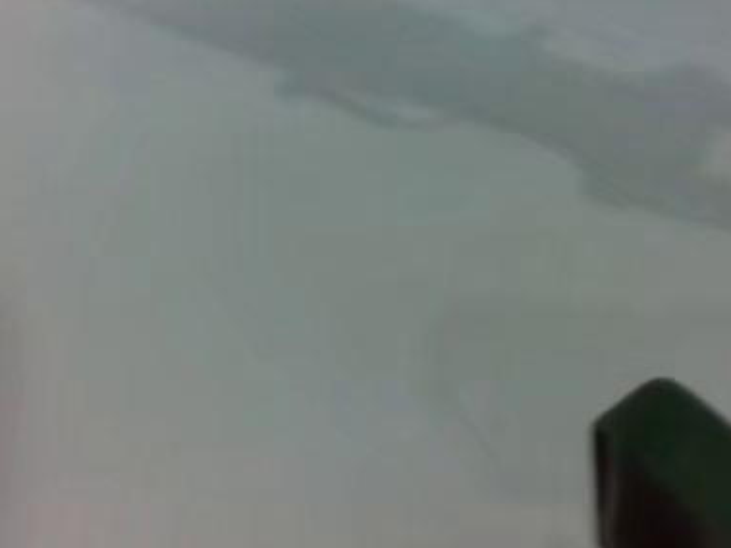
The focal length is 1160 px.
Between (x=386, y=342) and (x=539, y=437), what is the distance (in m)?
0.051

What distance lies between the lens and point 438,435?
304 mm

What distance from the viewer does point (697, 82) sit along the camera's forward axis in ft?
1.401

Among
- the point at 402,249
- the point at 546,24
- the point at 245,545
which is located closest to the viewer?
the point at 245,545

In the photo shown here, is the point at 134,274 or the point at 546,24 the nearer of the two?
the point at 134,274

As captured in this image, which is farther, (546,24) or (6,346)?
(546,24)

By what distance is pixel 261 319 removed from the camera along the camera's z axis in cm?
33.3

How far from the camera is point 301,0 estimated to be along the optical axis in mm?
461

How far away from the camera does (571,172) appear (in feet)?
1.254

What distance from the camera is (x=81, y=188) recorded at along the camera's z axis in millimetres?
371

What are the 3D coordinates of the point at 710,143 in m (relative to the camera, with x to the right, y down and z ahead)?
(0.119, -0.045, 0.399)

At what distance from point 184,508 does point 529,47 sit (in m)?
0.235

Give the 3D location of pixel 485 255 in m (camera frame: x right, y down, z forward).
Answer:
(0.036, -0.006, 0.352)

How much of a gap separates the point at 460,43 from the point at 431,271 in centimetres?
13.0

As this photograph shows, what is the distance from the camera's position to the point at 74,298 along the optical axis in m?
0.337

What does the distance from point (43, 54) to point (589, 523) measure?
0.260 meters

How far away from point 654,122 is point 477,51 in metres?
0.074

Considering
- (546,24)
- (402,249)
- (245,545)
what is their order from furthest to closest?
(546,24) > (402,249) > (245,545)

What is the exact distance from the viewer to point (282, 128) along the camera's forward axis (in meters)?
0.398

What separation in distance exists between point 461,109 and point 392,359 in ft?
0.395

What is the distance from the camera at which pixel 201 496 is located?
29.1cm

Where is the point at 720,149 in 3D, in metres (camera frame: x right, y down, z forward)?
(0.122, -0.043, 0.396)
